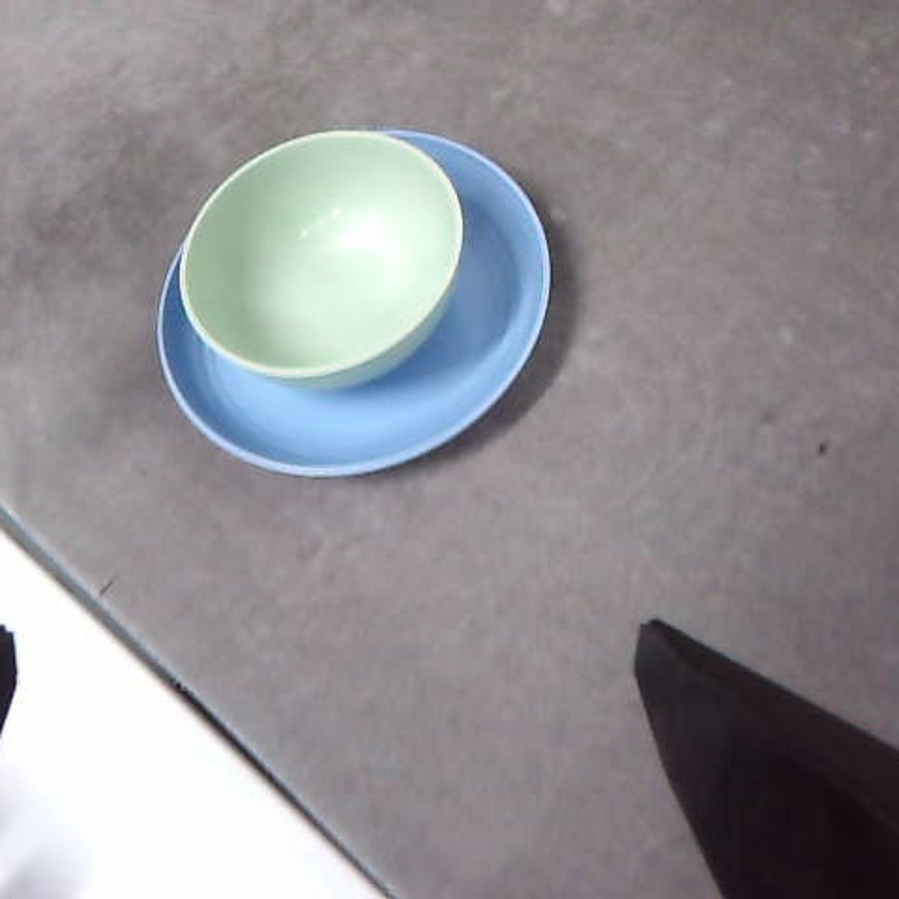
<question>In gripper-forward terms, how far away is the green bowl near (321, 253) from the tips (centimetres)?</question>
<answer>34.7 centimetres along the approach axis.</answer>
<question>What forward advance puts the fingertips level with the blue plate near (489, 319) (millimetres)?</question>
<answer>302 millimetres from the fingertips.</answer>
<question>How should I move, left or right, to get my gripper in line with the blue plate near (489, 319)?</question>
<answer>Looks like right.</answer>
